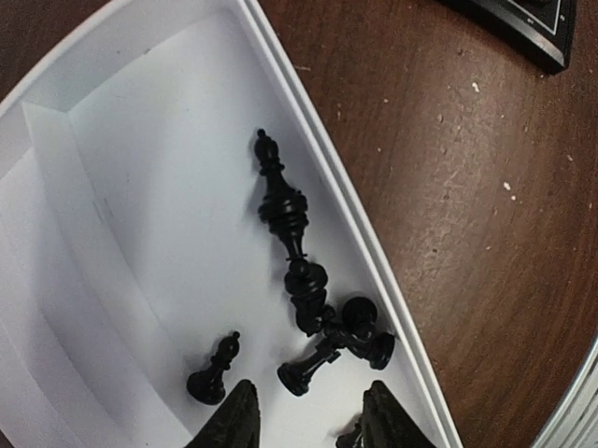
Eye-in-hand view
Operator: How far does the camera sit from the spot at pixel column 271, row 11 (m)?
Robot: 0.119m
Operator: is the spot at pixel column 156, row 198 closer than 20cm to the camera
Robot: yes
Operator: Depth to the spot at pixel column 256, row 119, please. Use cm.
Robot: 12.4cm
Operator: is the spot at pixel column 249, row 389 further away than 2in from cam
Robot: yes
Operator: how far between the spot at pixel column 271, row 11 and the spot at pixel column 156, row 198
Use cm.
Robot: 10.0cm
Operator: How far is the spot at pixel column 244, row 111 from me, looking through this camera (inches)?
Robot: 4.9in
